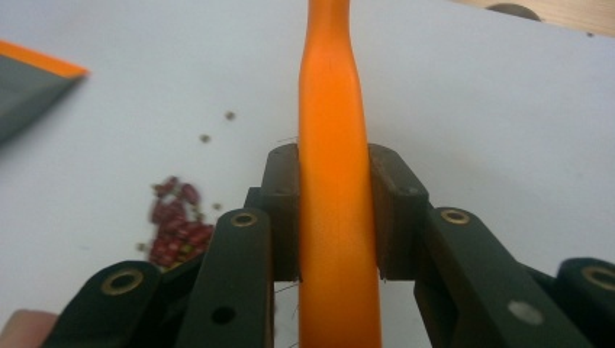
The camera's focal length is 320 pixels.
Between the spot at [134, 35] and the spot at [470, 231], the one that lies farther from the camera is the spot at [134, 35].
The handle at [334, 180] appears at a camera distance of 8.8 cm.
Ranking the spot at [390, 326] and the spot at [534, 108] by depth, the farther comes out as the spot at [534, 108].
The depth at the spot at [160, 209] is 19.7 cm.
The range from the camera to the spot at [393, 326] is 15.8 cm.
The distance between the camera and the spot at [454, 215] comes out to 7.4 cm.
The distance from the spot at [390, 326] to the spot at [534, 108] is 16.5 cm.
